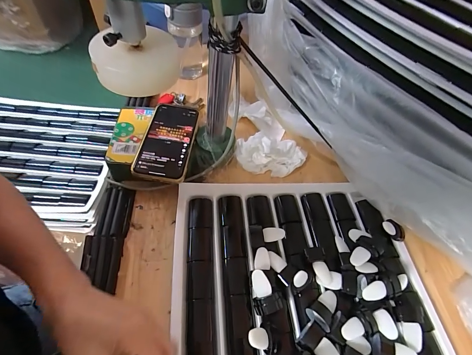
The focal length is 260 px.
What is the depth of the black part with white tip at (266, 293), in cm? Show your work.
Opposite edges: (259, 269), (267, 315)
Real size across the view: about 5.7 cm
Apparent size = sqrt((267 - 259)^2 + (315 - 269)^2) = 47 px
Depth = focal length * real size / apparent size = 260 * 5.7 / 47 = 31.5 cm
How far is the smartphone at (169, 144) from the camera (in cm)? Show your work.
Opposite edges: (174, 104), (155, 180)
Real size across the view: about 12.1 cm
Apparent size = sqrt((174 - 155)^2 + (180 - 104)^2) = 78 px
Depth = focal length * real size / apparent size = 260 * 12.1 / 78 = 40.3 cm
